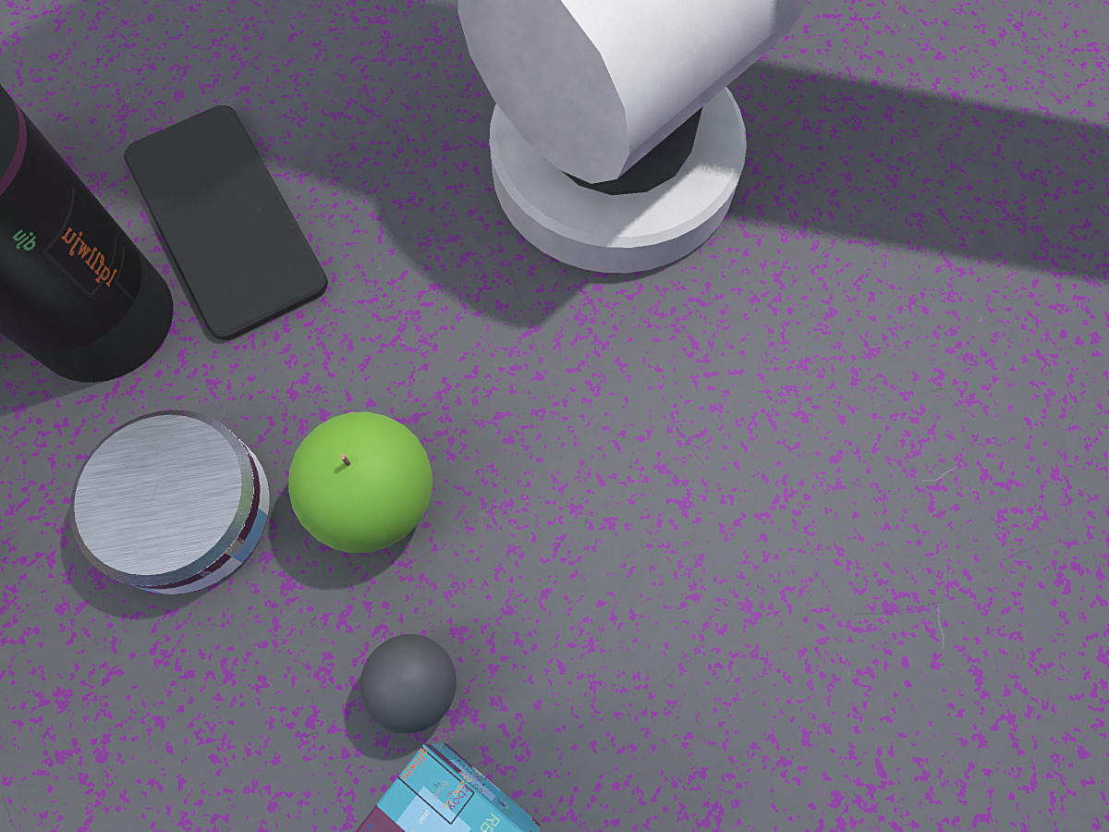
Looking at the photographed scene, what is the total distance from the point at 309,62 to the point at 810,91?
0.306m

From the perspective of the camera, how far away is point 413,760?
1.084 feet

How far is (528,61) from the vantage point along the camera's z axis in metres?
0.384

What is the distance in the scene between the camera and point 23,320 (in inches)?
15.70

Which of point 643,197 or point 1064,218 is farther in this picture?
point 1064,218

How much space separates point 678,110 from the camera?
14.97 inches

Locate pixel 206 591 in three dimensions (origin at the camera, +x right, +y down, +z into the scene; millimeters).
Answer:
(-170, 85, 431)

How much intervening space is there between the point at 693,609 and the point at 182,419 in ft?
0.863

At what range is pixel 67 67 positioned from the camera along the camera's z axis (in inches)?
21.18

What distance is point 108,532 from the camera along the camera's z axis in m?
0.405

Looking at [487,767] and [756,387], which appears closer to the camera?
[487,767]

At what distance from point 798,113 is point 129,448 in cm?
41.5

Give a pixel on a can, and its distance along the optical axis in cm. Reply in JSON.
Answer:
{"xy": [169, 503], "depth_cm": 41.0}

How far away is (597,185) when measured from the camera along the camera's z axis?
46.5 cm

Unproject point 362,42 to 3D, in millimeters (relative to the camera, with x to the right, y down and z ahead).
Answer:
(-118, -231, 546)

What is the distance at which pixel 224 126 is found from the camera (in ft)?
1.687

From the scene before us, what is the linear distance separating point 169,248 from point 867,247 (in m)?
0.389

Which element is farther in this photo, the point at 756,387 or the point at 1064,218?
the point at 1064,218
